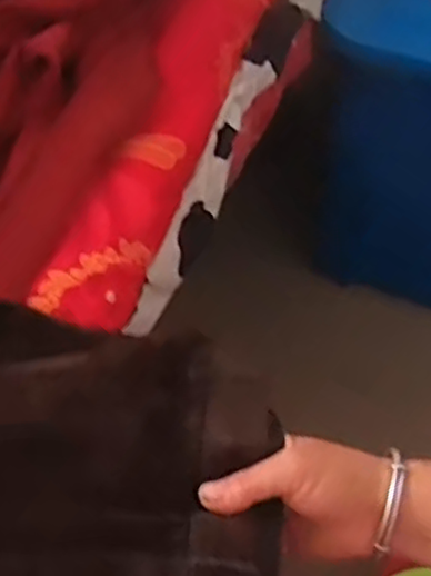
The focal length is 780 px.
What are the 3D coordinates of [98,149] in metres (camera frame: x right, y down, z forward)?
(-0.103, -0.121, 0.687)

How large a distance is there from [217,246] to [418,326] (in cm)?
37.9

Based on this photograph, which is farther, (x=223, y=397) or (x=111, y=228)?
(x=111, y=228)

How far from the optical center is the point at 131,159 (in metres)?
0.693

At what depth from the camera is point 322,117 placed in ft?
3.969

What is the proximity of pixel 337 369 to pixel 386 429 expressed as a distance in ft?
0.472

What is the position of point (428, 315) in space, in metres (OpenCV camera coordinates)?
(0.355, 0.046, 1.320)

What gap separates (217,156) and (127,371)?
339 mm

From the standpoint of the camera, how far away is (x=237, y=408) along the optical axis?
48.8 centimetres

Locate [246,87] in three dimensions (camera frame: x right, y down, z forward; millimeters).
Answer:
(32, -213, 839)

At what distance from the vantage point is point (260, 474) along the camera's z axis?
17.43 inches

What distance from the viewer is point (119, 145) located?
700 millimetres

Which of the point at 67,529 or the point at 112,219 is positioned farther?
the point at 112,219

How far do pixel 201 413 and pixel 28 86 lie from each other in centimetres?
35.5

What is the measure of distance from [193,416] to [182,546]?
8.1 cm

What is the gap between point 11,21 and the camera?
69.7 centimetres

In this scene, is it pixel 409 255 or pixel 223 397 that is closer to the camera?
pixel 223 397

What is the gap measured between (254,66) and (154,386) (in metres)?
0.478

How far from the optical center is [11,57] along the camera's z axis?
2.205 feet

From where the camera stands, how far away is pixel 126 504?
0.426m

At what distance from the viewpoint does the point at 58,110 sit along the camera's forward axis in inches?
26.96

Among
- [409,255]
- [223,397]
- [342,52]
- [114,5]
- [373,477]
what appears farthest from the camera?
[409,255]

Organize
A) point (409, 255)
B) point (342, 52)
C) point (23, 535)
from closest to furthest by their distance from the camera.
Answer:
point (23, 535) → point (342, 52) → point (409, 255)
